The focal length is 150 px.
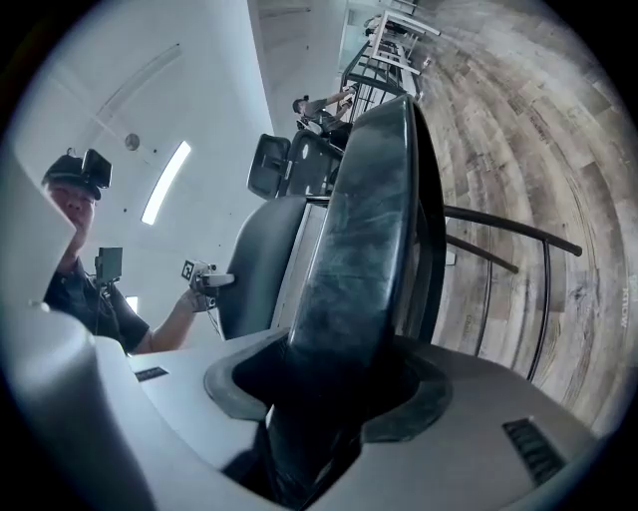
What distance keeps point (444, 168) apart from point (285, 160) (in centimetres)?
105.5

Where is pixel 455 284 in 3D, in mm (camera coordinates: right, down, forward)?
(647, 155, 588)

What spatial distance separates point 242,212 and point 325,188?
4626 millimetres

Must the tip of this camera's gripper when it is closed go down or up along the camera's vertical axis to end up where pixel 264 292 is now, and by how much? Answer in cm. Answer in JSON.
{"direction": "down", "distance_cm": 5.2}

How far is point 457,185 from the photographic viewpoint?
0.674m

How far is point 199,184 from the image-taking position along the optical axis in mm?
2567

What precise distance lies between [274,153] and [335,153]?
35.8 centimetres

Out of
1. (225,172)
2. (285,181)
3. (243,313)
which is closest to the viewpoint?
(243,313)

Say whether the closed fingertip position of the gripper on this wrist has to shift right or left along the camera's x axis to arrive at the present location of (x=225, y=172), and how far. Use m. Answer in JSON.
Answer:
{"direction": "left", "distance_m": 2.442}

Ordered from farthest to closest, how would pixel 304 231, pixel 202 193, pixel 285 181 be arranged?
pixel 202 193, pixel 285 181, pixel 304 231

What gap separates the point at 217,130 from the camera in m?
2.272

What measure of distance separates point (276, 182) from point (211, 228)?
3.788 m

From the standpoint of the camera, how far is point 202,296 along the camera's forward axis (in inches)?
14.04

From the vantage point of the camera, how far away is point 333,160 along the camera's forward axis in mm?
797

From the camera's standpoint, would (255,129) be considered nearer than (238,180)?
Yes

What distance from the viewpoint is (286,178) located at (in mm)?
697

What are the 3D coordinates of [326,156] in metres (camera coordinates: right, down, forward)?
(0.022, -0.549, 0.767)

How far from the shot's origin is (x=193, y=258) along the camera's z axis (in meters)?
3.017

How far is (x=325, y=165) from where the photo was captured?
31.09 inches

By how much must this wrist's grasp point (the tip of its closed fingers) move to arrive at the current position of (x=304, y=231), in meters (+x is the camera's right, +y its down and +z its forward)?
(-0.059, -0.134, 0.439)

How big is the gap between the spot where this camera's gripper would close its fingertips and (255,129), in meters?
3.632

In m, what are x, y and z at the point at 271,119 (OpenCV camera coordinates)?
(-0.908, -2.389, 2.085)

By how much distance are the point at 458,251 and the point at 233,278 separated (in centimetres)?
96.9

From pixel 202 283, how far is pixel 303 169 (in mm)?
689

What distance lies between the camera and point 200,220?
2955 millimetres

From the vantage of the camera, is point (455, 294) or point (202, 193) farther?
point (202, 193)

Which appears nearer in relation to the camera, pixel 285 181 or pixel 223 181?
pixel 285 181
